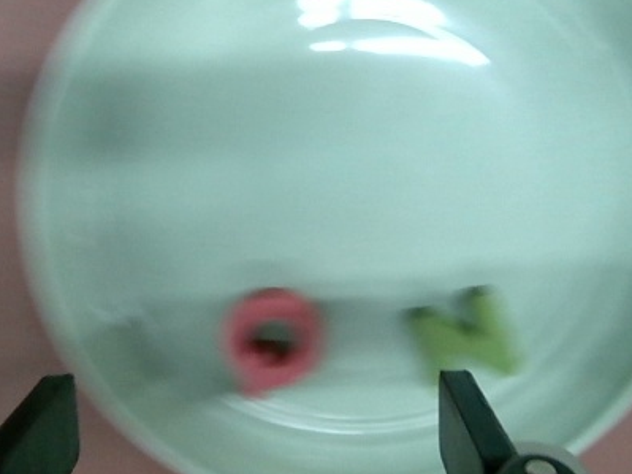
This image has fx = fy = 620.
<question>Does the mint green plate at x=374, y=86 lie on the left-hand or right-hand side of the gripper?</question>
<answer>From what I can see, right.</answer>
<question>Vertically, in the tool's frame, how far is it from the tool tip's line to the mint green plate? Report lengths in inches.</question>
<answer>3.1 in up in the tool frame.</answer>
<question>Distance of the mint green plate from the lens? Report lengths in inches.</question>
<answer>7.5 in or so.</answer>
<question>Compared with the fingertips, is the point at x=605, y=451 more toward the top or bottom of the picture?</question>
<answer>The point at x=605, y=451 is nearer the bottom of the picture than the fingertips.</answer>
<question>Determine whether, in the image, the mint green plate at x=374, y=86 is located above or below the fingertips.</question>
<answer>The mint green plate at x=374, y=86 appears above the fingertips in the image.</answer>
